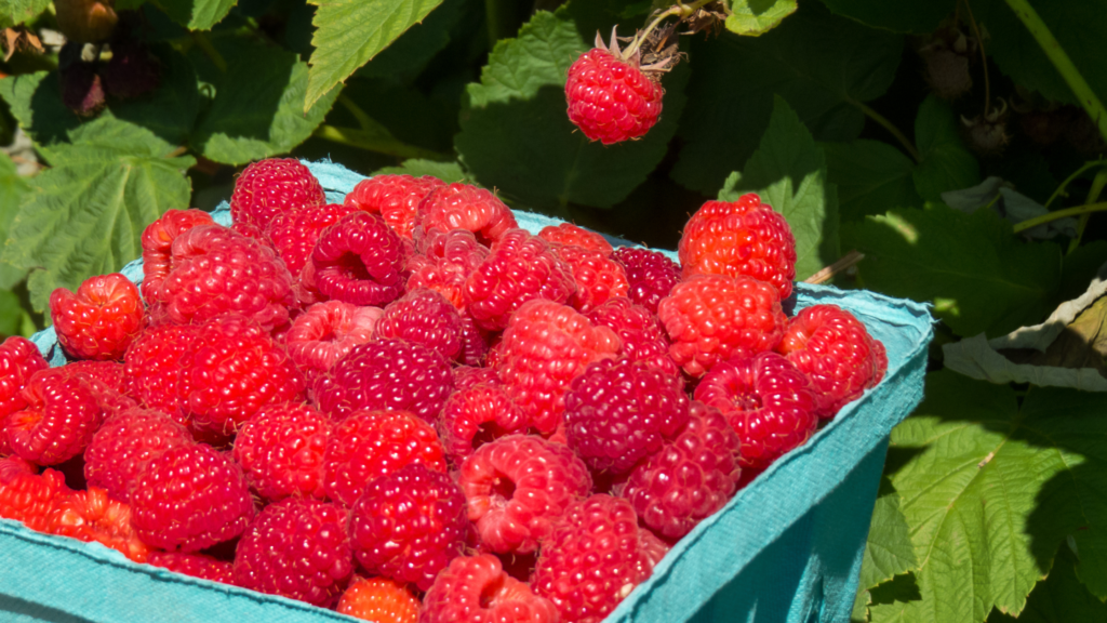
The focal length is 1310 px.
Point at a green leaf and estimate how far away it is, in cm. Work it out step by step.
Pixel: (543, 129)
Opposite edges: (469, 84), (644, 175)
Apparent span = √((644 - 469)² + (175 - 84)²) = 197 px
Actual span ≈ 4.4 cm
Depth = focal length × actual span / apparent span = 1310 × 4.4 / 197 = 29.3 cm
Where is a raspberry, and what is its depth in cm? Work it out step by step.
Pixel: (687, 476)
Opposite edges: (647, 526), (727, 424)
Apparent span = √((727 - 647)² + (526 - 424)²) = 130 px
Actual span ≈ 1.9 cm
Depth = focal length × actual span / apparent span = 1310 × 1.9 / 130 = 19.1 cm
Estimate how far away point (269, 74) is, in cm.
30.7
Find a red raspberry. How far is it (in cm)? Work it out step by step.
Pixel: (225, 279)
Opposite edges: (170, 272), (291, 290)
Apparent span = √((291 - 170)² + (290 - 272)²) = 122 px
Actual span ≈ 2.1 cm
Depth = focal length × actual span / apparent span = 1310 × 2.1 / 122 = 22.5 cm
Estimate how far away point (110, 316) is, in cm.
23.1
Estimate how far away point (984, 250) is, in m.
0.26
